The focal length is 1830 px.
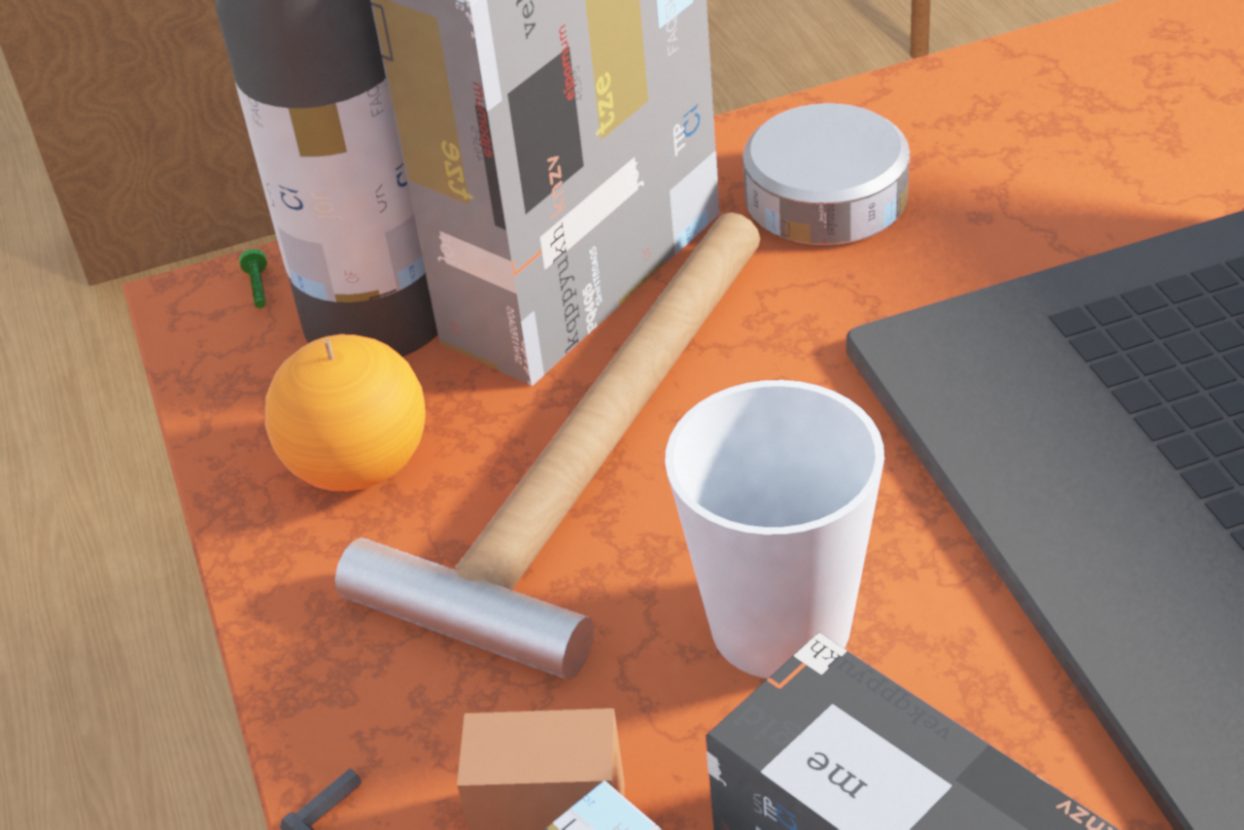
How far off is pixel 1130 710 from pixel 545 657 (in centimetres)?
22.8

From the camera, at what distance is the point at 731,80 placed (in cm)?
272.1

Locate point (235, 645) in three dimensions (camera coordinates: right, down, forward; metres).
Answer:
(-0.163, 0.098, 0.774)

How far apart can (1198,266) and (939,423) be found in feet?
0.549

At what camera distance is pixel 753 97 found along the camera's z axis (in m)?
2.683

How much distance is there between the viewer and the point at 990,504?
0.780 metres

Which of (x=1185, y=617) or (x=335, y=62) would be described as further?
(x=335, y=62)

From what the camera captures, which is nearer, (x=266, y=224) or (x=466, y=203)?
(x=466, y=203)

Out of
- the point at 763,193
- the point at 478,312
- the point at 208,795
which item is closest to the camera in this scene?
the point at 478,312

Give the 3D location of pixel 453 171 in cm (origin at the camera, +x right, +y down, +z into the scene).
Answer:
(-7.5, -10.8, 81.0)

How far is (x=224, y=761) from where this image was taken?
6.191ft

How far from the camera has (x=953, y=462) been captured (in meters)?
0.800

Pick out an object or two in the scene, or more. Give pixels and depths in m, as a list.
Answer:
- bolt [254, 268]: 0.946 m
- can [826, 174]: 0.921 m

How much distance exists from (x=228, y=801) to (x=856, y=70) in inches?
57.20

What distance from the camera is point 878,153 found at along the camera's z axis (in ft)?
3.054

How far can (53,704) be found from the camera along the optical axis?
1.961 m

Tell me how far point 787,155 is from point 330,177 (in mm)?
245

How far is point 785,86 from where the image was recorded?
8.845 ft
